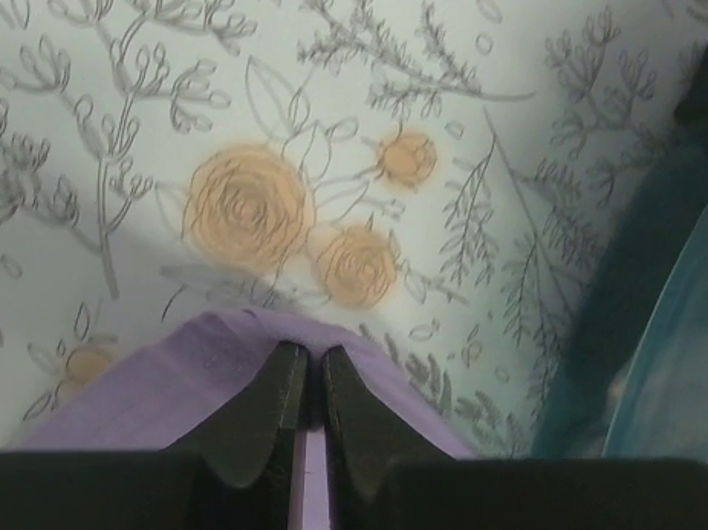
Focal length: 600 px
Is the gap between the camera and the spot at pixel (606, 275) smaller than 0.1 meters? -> No
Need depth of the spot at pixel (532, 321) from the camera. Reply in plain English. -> The depth is 0.228 meters.
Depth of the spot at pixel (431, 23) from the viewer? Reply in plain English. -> Close to 0.197 meters.
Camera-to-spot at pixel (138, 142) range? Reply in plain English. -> Estimated at 0.167 meters.
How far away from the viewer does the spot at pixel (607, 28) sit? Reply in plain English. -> Close to 0.224 meters.
